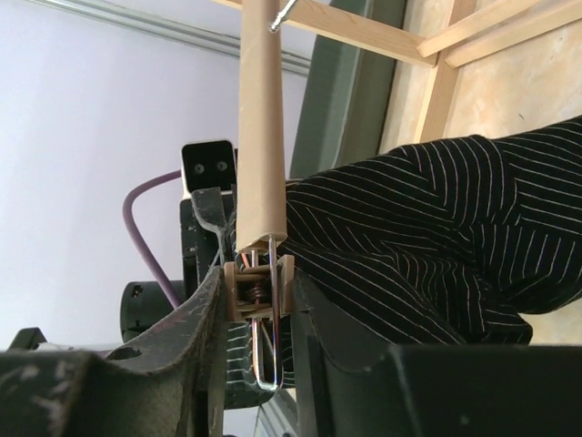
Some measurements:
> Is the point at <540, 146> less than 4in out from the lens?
no
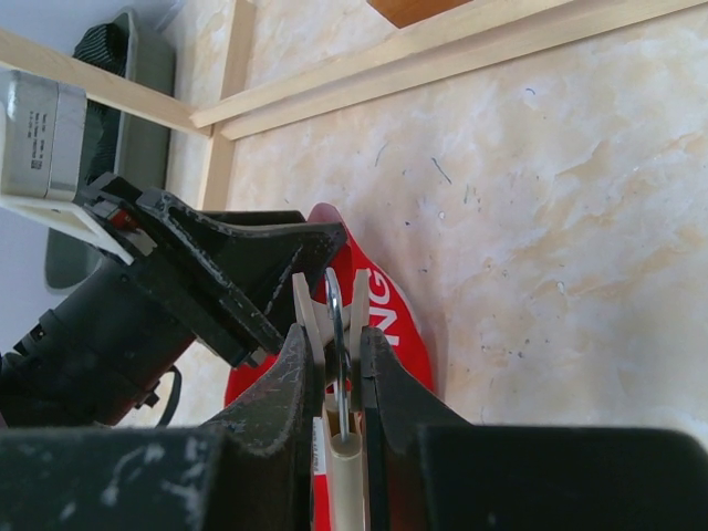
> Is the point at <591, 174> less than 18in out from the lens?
yes
